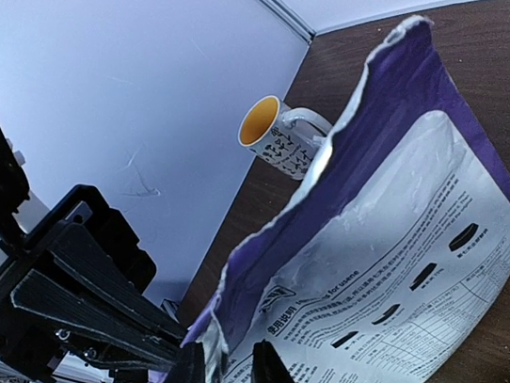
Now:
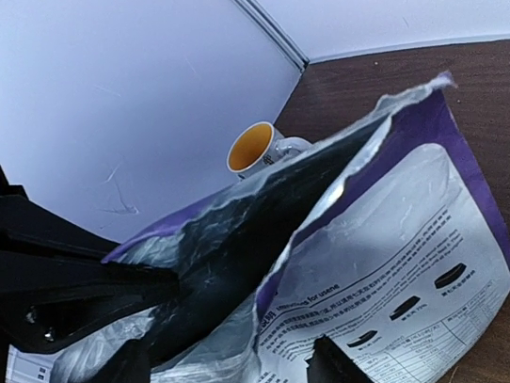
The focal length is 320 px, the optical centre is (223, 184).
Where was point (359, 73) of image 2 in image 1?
[364, 41]
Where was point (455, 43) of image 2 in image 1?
[456, 3]
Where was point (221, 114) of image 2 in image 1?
[232, 92]
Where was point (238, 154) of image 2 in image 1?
[248, 129]
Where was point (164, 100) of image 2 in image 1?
[175, 84]
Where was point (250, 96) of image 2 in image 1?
[260, 72]
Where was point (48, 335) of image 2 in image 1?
moved
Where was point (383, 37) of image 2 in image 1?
[384, 3]
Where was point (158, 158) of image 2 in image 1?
[174, 140]
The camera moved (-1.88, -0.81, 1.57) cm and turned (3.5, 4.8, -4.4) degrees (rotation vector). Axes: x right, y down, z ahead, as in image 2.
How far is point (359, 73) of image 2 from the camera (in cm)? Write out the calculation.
Same point in image 1: (364, 41)
Lens distortion: too large to triangulate
Estimated depth ~ 54.0 cm
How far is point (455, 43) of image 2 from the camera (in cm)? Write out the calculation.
Same point in image 1: (456, 3)
Lens distortion: too large to triangulate
Estimated depth ~ 39.1 cm
